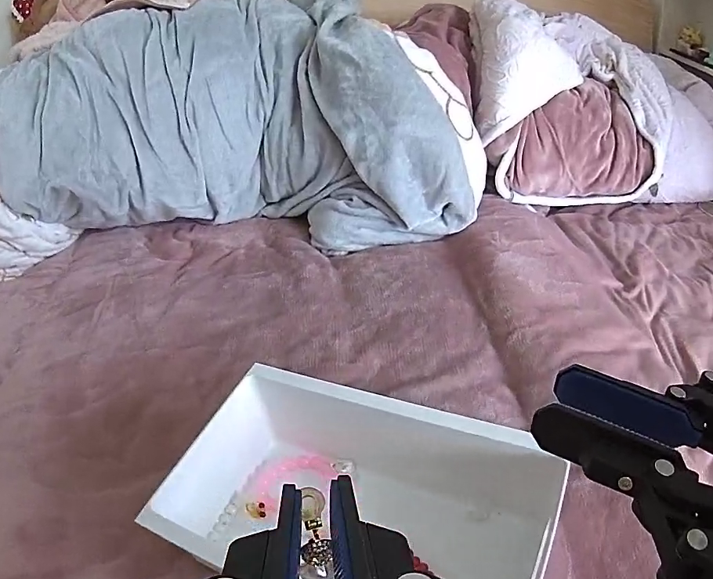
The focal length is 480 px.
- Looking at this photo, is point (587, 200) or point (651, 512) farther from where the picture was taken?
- point (587, 200)
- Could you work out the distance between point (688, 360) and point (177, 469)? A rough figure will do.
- about 69 centimeters
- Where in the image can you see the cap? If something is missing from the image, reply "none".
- none
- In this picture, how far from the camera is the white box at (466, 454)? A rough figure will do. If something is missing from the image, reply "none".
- about 37 centimeters
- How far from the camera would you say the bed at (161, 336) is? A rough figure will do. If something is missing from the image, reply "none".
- about 61 centimeters
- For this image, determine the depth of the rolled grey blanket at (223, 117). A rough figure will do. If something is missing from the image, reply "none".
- about 76 centimeters
